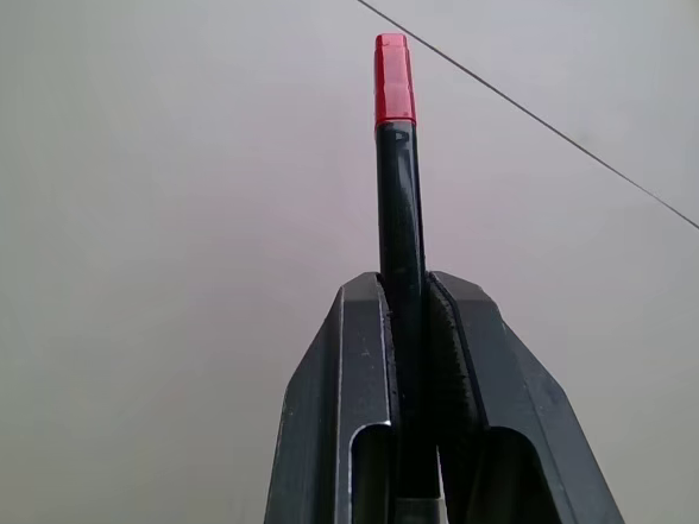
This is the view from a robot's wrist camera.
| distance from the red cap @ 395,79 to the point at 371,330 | 2.5 inches |
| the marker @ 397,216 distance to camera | 3.6 inches |
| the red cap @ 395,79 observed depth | 4.2 inches |
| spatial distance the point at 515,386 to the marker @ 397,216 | 1.6 inches |
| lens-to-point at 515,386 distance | 2.5 inches |
